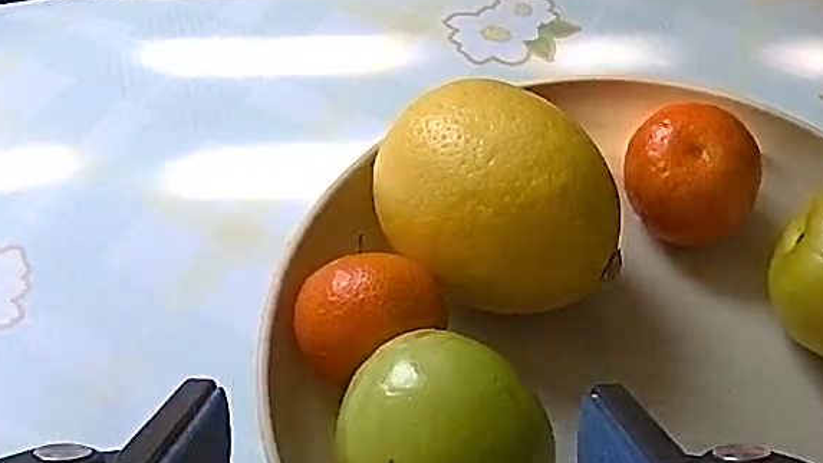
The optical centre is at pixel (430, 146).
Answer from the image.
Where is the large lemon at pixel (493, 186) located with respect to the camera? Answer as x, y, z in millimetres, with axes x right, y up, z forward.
21, -7, 245

